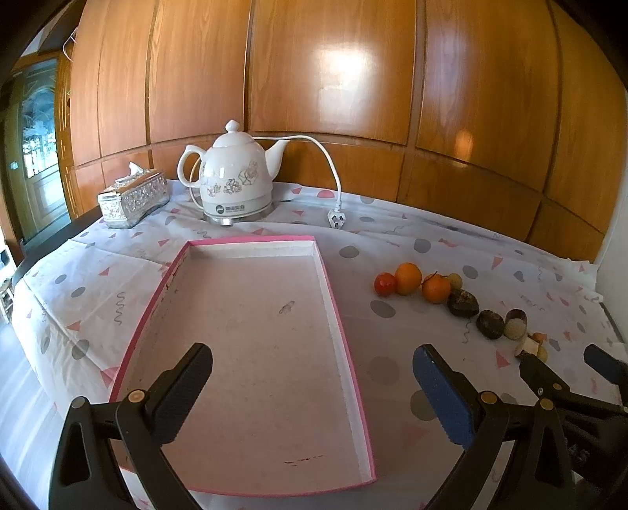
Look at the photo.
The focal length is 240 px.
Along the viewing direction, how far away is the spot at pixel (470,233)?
464 mm
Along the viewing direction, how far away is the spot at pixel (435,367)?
82 mm
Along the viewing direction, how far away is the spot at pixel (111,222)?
419 mm
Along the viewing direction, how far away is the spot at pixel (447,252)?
365 mm
